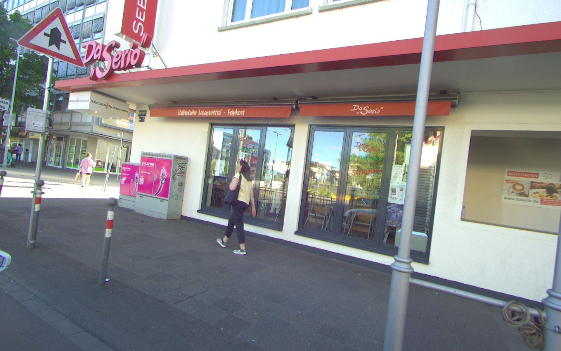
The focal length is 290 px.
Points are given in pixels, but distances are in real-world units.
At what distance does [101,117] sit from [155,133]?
2.23 m

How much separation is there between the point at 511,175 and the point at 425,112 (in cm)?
585

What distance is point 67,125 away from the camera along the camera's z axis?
26.6 meters

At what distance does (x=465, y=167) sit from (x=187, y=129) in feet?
22.7

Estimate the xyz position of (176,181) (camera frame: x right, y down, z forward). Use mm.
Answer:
(-2898, -53, 7906)

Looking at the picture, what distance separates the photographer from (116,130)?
1024 inches

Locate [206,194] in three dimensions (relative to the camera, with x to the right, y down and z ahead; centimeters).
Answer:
(-206, 29, 790)

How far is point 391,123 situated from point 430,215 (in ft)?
5.95

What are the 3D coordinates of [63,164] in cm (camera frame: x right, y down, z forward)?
(-1972, -163, 2603)

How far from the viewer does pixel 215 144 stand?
321 inches

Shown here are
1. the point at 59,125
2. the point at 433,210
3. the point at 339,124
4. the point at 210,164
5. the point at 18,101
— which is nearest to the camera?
the point at 433,210

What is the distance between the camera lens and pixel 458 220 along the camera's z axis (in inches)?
195

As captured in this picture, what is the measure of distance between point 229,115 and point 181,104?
2006 millimetres

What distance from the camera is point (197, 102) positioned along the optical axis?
8.13 meters

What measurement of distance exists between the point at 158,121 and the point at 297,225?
5.59 meters

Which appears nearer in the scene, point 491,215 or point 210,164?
point 491,215

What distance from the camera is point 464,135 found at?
4.99 m

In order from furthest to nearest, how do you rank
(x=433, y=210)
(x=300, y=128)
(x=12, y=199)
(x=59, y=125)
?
1. (x=59, y=125)
2. (x=12, y=199)
3. (x=300, y=128)
4. (x=433, y=210)

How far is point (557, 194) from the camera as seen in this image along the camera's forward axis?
5878 millimetres

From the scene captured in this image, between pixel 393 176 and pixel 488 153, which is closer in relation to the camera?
pixel 393 176

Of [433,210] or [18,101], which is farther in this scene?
[18,101]

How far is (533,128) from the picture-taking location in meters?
4.55

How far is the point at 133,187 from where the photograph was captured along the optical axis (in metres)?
8.79
